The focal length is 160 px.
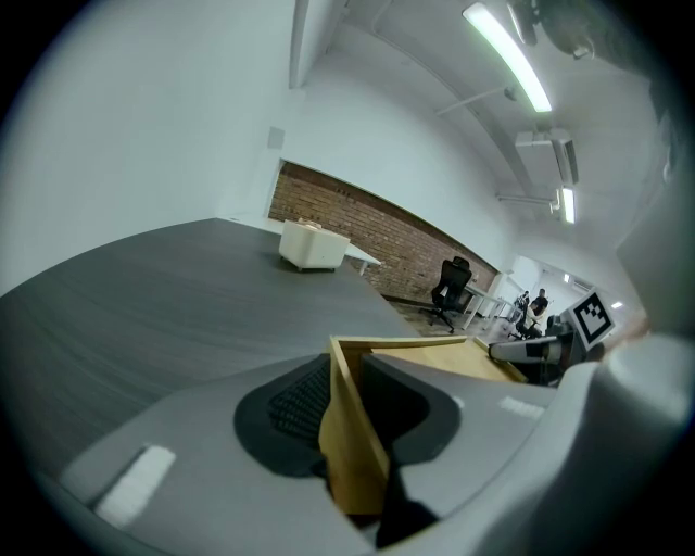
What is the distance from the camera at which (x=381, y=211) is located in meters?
2.067

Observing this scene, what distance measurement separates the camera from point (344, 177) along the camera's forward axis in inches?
65.89

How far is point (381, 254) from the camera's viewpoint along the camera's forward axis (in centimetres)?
231.0

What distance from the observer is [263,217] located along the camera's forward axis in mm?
1416

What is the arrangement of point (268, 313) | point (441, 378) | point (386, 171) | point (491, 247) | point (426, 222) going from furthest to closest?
1. point (491, 247)
2. point (426, 222)
3. point (386, 171)
4. point (268, 313)
5. point (441, 378)

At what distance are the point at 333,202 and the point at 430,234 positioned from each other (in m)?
1.617

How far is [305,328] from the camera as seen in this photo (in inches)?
9.80

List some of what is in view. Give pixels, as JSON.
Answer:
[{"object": "wooden wall", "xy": [353, 457]}]

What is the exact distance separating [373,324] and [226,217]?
1071 mm

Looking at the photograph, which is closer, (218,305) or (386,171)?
(218,305)

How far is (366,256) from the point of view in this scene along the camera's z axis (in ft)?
4.307

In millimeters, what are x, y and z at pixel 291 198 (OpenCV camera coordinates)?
(-604, -905, 1708)

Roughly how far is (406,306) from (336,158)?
240.7cm

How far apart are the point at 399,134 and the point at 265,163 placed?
160.6 centimetres

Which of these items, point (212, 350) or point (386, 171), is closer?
point (212, 350)

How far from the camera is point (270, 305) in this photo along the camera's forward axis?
26.8 centimetres

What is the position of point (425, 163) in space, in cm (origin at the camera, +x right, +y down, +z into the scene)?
(107.8, -154.3, 182.0)

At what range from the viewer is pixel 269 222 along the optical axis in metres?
1.282
